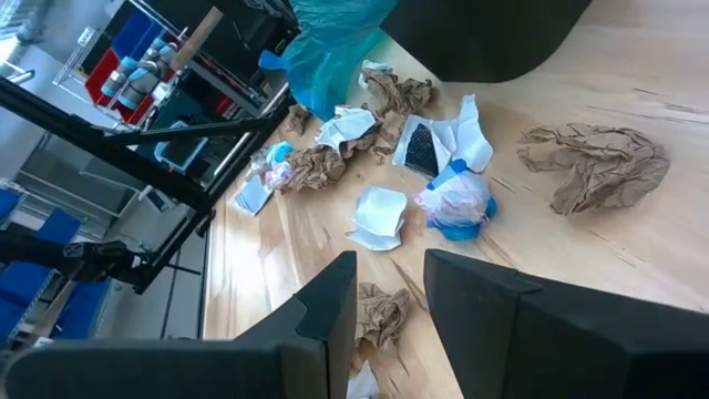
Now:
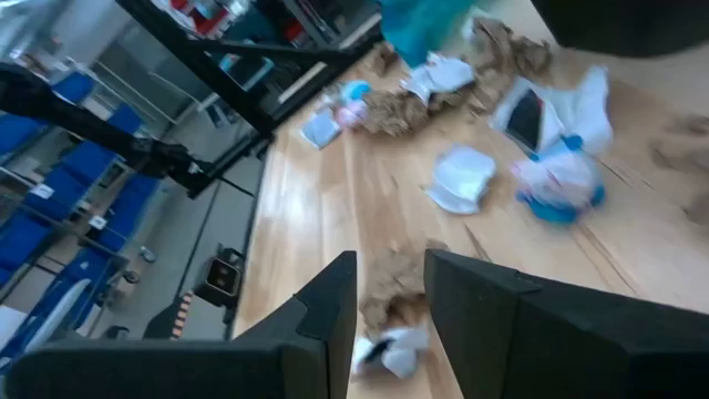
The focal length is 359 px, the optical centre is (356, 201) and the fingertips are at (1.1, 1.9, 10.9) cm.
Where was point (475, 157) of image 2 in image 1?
[388, 195]
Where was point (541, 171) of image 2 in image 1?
[436, 197]
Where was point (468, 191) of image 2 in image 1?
[388, 227]
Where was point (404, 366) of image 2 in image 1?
out of view
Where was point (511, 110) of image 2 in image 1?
[407, 145]
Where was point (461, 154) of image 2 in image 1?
[374, 195]
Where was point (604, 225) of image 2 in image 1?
[502, 233]
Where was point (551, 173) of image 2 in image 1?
[443, 197]
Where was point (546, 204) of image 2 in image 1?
[452, 225]
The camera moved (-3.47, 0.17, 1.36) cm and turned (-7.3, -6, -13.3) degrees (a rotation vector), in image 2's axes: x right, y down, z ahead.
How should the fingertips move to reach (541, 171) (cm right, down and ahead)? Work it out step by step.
In image 1: (436, 197)
Lens distortion: small
Without the rotation = (436, 197) rotated by (7.3, 6, 13.3) degrees = (481, 174)
Shift in x = 481 - 541 = -60 px
Pixels from centre = 481 - 356 = 125 px
Depth = (focal length * move right - pixels from centre * move ahead) / shift = (359 * (-3.47) - 125 * 1.36) / (-60) = (-1245.73 - 170) / (-60) = -1415.73 / (-60) = 23.6 cm
Right of the camera = (x - centre x) * depth / focal length = (541 - 356) * 23.6 / 359 = 12.2 cm
Down from the camera = (y - centre y) * depth / focal length = (171 - 201) * 23.6 / 359 = -2.0 cm
Offset = (right, down, depth) - fingertips = (12.2, -2.0, 23.6) - (1.1, 1.9, 10.9) = (11.1, -3.9, 12.7) cm
If I closed now, would that point be between the fingertips? no
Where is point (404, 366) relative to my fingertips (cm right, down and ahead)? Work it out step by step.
In image 1: out of view, so can't triangulate
Estimated depth: about 23.9 cm
Right of the camera = (x - centre x) * depth / focal length = (404 - 356) * 23.9 / 359 = 3.2 cm
Down from the camera = (y - centre y) * depth / focal length = (366 - 201) * 23.9 / 359 = 11.0 cm
Offset = (right, down, depth) - fingertips = (3.2, 11.0, 23.9) - (1.1, 1.9, 10.9) = (2.1, 9.1, 13.0) cm
If I closed now, would that point be between the fingertips? no
